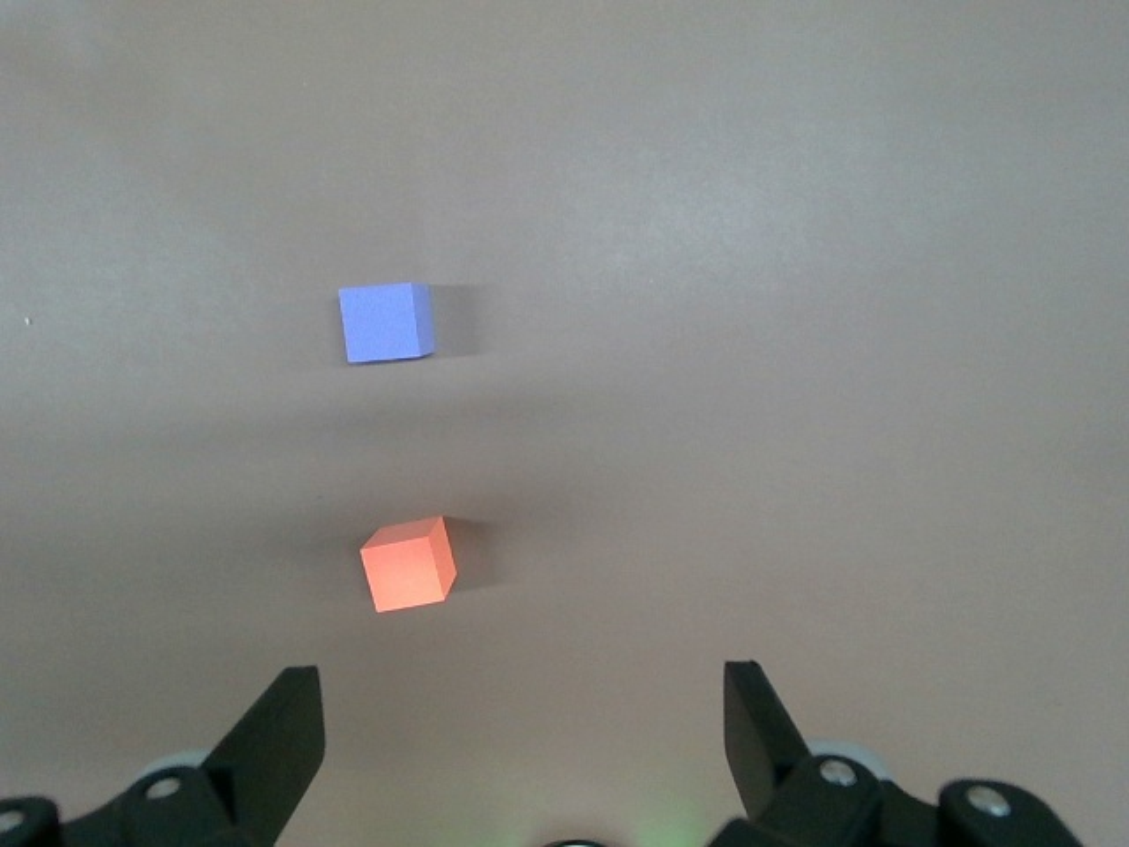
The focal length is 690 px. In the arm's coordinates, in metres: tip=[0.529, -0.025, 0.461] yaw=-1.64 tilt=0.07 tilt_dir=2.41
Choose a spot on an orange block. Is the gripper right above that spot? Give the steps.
Orange block: pixel (410, 563)
Spot straight below the gripper: (574, 404)
Offset right in the picture ≈ -0.140 m
Offset up in the picture ≈ -0.129 m
Picture right, in the arm's axes = (cos(yaw), sin(yaw)) = (cos(-1.64), sin(-1.64)) = (-0.069, -0.998)
Picture up, in the arm's axes = (-sin(yaw), cos(yaw)) = (0.998, -0.069)
Move = offset right × picture right + offset up × picture up = -0.140 × (-0.069, -0.998) + (-0.129) × (0.998, -0.069) = (-0.119, 0.149) m
Goal = tip + move = (0.529, -0.025) + (-0.119, 0.149) = (0.410, 0.124) m
Length of the move = √((-0.119)² + 0.149²) = 0.191 m
Lined up (within 0.02 m)? 0.191 ≥ 0.02, so no
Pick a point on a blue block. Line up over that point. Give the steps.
Blue block: pixel (385, 318)
Spot straight below the gripper: (574, 404)
Offset right in the picture ≈ -0.148 m
Offset up in the picture ≈ 0.079 m
Picture right, in the arm's axes = (cos(yaw), sin(yaw)) = (cos(-1.64), sin(-1.64)) = (-0.069, -0.998)
Picture up, in the arm's axes = (-sin(yaw), cos(yaw)) = (0.998, -0.069)
Move = offset right × picture right + offset up × picture up = -0.148 × (-0.069, -0.998) + 0.079 × (0.998, -0.069) = (0.089, 0.142) m
Goal = tip + move = (0.529, -0.025) + (0.089, 0.142) = (0.618, 0.117) m
Length of the move = √(0.089² + 0.142²) = 0.168 m
Lined up before the move (within 0.02 m)? 0.168 ≥ 0.02, so no
